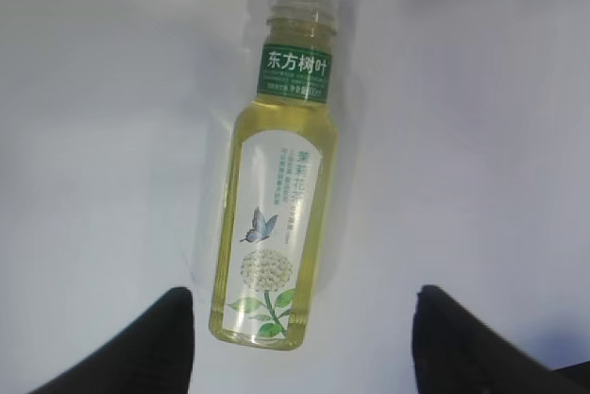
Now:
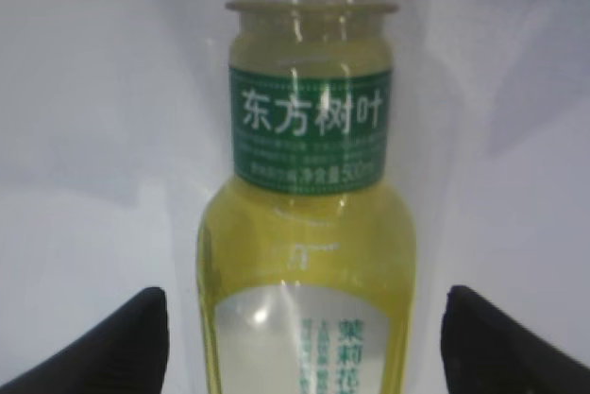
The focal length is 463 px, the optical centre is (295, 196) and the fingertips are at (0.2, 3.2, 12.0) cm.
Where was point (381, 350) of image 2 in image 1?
[316, 173]
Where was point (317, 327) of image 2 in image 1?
[288, 153]
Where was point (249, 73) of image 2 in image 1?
[273, 44]
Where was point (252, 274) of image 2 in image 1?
[262, 126]
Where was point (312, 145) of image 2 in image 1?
[296, 75]
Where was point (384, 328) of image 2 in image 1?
[318, 160]
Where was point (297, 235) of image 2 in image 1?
[284, 113]
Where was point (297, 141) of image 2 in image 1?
[290, 72]
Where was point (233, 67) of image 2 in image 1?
[265, 44]
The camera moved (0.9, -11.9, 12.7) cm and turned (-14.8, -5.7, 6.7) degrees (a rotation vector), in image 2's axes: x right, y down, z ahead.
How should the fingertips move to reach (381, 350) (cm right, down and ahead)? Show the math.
In image 1: (316, 173)
Lens distortion: small
With the camera's turn undone = (316, 173) rotated by (14.8, 5.7, -6.7) degrees = (355, 43)
Parallax in y = 43 − 350 = -307 px
Pixels from centre = 43 − 196 = -153 px
Depth = (focal length × move down − pixels from centre × move ahead) ÷ parallax = (463 × (-11.9) − (-153) × 12.7) ÷ (-307) = (-5509.7 − (-1943.1)) ÷ (-307) = -3566.6 ÷ (-307) = 11.6 cm
Right of the camera = (x − centre x) × depth ÷ focal length = (381 − 295) × 11.6 ÷ 463 = 2.2 cm
Down from the camera = (y − centre y) × depth ÷ focal length = (350 − 196) × 11.6 ÷ 463 = 3.9 cm
From the fingertips = (right, down, depth) − fingertips = (2.2, 3.9, 11.6) − (0.2, 3.2, 12.0) = (2.0, 0.7, -0.4) cm
Between the fingers? yes
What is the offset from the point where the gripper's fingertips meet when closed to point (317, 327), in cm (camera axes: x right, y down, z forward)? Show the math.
In image 1: (288, 153)
Lens distortion: small
With the camera's turn undone = (288, 153) rotated by (14.8, 5.7, -6.7) degrees = (323, 25)
Parallax in y = 25 − 327 = -302 px
Pixels from centre = 25 − 196 = -171 px
Depth = (focal length × move down − pixels from centre × move ahead) ÷ parallax = (463 × (-11.9) − (-171) × 12.7) ÷ (-302) = (-5509.7 − (-2171.7)) ÷ (-302) = -3338 ÷ (-302) = 11.1 cm
Right of the camera = (x − centre x) × depth ÷ focal length = (317 − 295) × 11.1 ÷ 463 = 0.5 cm
Down from the camera = (y − centre y) × depth ÷ focal length = (327 − 196) × 11.1 ÷ 463 = 3.1 cm
From the fingertips = (right, down, depth) − fingertips = (0.5, 3.1, 11.1) − (0.2, 3.2, 12.0) = (0.3, -0.1, -0.9) cm
Between the fingers? yes
